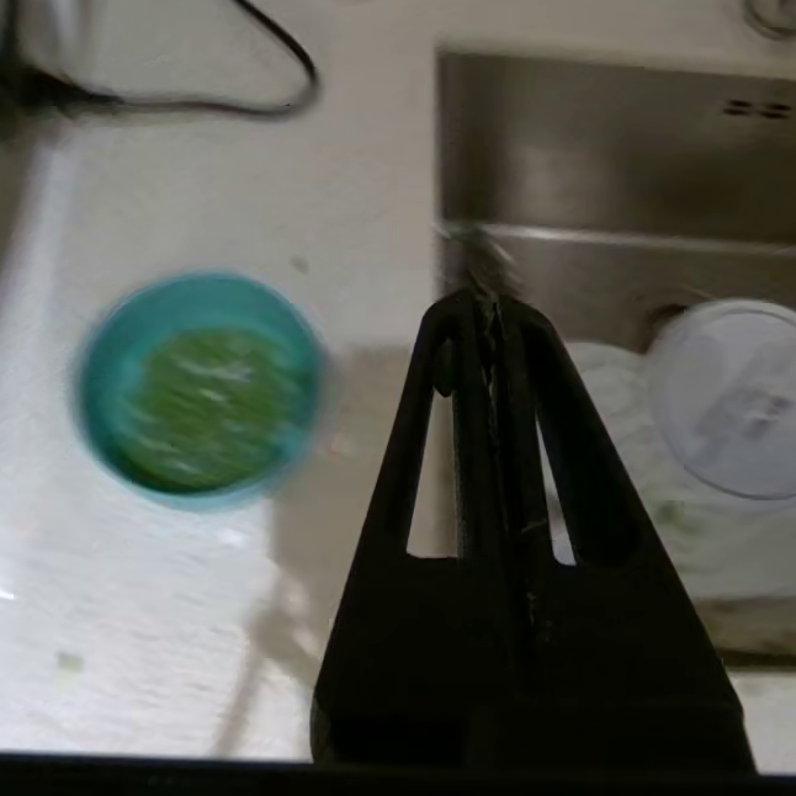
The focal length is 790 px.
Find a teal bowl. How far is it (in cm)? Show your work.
Location: (202, 449)
Endpoints: (104, 322), (302, 456)
Apparent span = √((302 − 104)² + (456 − 322)²) = 239 px
True span ≈ 11.4 cm
Depth = focal length × true span ÷ apparent span = 790 × 11.4 ÷ 239 = 37.7 cm
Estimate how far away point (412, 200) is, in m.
0.48
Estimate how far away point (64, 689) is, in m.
0.35
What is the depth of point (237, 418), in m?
0.40
